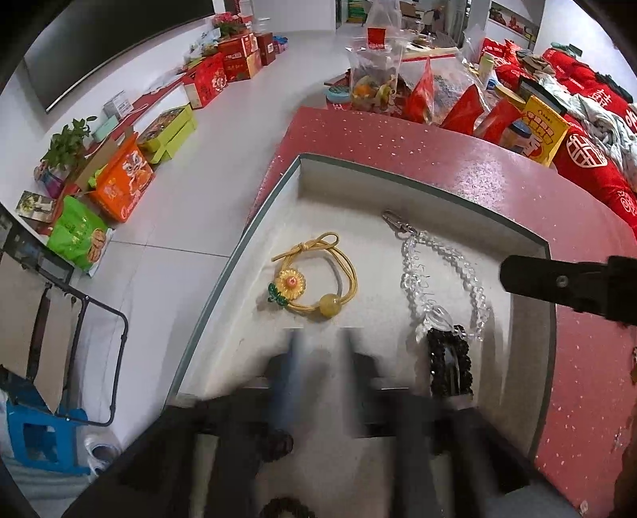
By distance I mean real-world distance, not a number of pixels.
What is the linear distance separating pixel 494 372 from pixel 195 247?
940mm

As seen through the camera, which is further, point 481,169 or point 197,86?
point 197,86

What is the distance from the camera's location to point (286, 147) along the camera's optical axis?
8.86 inches

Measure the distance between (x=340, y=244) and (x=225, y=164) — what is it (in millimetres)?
1107

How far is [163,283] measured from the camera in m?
0.782

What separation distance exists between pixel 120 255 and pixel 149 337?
0.456 metres

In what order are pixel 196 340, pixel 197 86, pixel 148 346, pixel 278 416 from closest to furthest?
1. pixel 278 416
2. pixel 196 340
3. pixel 148 346
4. pixel 197 86

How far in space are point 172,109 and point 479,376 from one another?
1.801 metres

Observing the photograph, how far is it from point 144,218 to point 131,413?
2.783ft

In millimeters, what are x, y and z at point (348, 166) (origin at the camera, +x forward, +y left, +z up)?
(165, -21, 65)

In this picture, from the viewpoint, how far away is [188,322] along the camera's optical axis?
0.712 metres

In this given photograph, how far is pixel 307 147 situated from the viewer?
22.7 cm

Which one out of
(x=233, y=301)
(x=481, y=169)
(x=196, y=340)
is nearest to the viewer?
(x=196, y=340)

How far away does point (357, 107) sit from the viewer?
0.535 m

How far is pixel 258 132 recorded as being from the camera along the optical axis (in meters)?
1.187

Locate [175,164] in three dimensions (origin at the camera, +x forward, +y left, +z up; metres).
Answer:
(1.115, 0.779, 0.524)

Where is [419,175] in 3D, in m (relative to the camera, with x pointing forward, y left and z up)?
(0.209, -0.094, 0.080)

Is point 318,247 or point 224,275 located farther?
point 318,247

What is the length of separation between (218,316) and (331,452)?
101mm

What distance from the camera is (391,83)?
0.505 m

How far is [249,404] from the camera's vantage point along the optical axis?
0.067 meters

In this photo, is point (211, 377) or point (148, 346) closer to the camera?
point (211, 377)

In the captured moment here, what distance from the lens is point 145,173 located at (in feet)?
3.295
